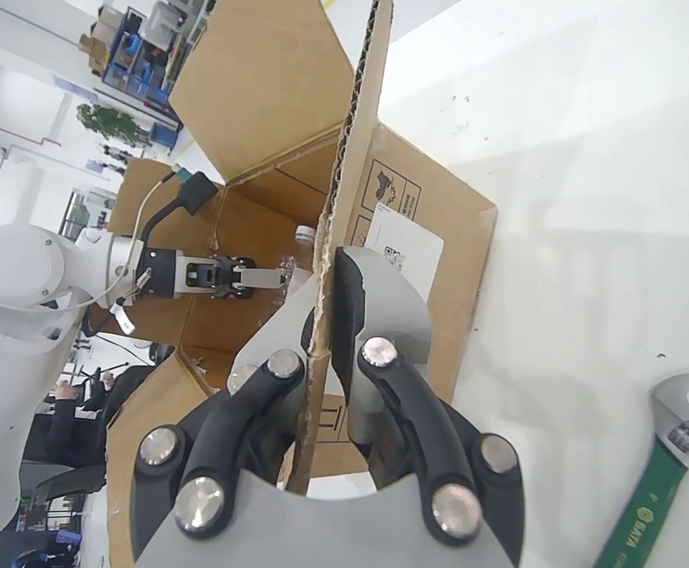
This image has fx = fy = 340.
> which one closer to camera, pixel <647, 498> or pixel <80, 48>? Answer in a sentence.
Pixel <647, 498> sits closer.
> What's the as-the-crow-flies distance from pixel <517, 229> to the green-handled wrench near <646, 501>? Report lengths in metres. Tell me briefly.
Approximately 0.201 m.
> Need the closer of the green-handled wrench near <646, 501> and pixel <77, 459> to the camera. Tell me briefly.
Looks like the green-handled wrench near <646, 501>.
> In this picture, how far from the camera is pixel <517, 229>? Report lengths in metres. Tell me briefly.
0.289 m.
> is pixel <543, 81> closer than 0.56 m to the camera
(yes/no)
Yes
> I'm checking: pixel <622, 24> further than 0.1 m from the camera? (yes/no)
Yes
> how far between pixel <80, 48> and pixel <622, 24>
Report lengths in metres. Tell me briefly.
Close to 6.020 m.
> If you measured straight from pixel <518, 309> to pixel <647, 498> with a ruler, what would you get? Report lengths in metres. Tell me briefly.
Estimated: 0.139 m.
